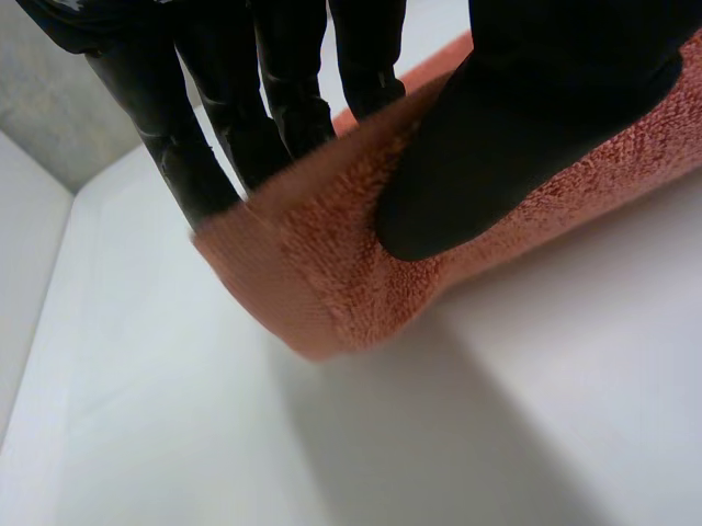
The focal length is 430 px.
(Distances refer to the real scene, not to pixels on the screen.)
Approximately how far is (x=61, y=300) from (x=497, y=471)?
466 millimetres

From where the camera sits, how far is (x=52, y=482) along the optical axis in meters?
0.273

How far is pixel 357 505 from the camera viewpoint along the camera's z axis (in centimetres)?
17.7

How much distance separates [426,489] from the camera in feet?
0.553

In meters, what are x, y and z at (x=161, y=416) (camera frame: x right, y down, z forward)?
(-0.118, 0.093, 0.265)

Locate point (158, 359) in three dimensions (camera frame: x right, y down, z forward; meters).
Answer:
(-0.137, 0.066, 0.304)

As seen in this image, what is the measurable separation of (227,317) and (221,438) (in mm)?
90

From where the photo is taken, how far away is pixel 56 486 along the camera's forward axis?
0.882 feet

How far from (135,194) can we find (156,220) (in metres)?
0.121

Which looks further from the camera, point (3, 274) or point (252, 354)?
point (3, 274)

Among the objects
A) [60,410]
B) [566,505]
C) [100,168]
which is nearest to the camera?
[566,505]

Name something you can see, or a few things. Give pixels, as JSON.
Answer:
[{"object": "towel", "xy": [319, 285]}]

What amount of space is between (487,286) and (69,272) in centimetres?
48.4

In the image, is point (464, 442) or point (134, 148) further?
point (134, 148)

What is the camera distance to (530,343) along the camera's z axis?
0.608 ft

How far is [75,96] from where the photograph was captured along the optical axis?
0.648 metres

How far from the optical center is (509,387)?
0.178 meters

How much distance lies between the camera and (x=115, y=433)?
275 millimetres
